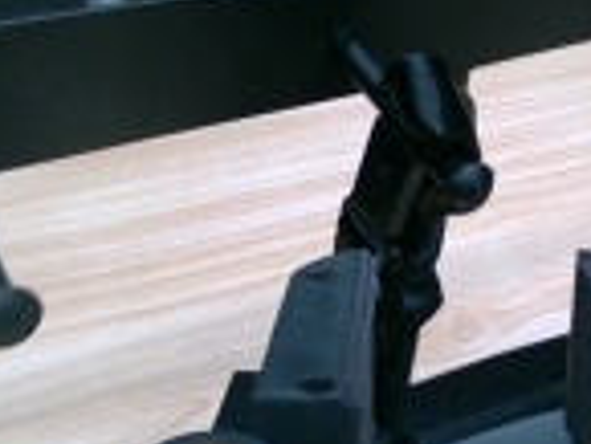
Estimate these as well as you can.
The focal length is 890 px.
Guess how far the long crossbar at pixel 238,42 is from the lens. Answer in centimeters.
around 14.3 centimeters
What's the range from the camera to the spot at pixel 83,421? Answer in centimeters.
around 31.4 centimeters
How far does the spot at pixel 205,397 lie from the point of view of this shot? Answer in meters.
around 0.322 meters
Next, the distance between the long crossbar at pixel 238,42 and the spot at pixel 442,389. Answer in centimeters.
around 18.2 centimeters
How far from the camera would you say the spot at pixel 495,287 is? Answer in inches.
around 14.3 inches
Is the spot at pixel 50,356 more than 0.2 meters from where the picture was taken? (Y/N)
Y
